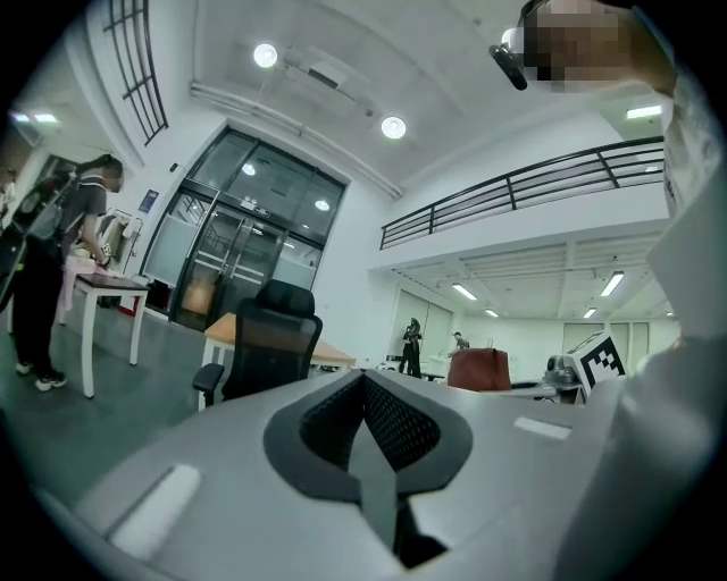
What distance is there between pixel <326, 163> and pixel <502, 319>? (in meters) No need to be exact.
Roughly 7.77 m

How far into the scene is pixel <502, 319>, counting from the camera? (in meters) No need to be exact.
Roughly 5.44 m

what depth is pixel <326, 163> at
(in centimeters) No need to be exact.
Roughly 372 cm

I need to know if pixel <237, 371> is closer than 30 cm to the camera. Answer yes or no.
No

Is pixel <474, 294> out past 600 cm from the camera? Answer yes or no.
No

